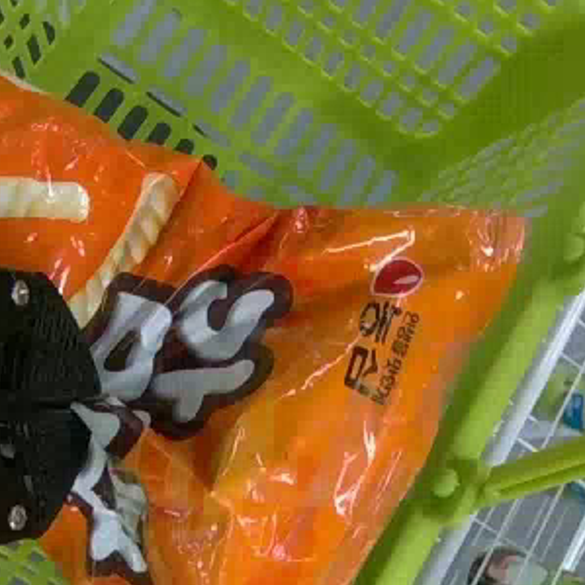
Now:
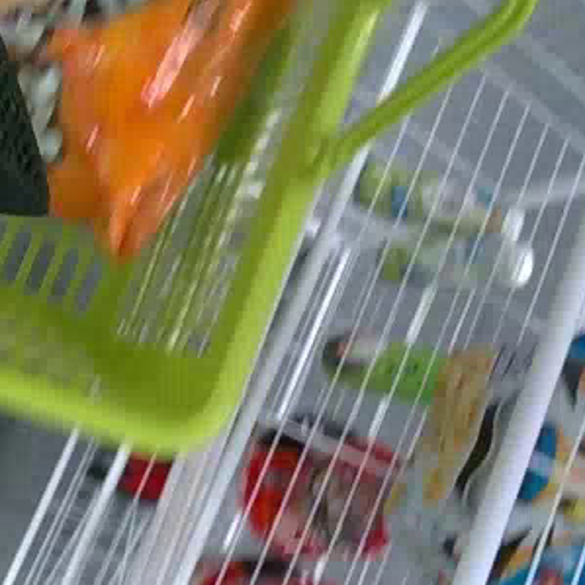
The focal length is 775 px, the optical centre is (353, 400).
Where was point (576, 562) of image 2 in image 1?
out of view
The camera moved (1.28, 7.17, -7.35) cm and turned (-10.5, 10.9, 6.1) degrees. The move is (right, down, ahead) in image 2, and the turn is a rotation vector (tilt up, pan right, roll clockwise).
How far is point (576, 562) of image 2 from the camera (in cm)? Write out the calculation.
Same point in image 1: out of view, so can't triangulate
Estimated depth ≈ 45.3 cm
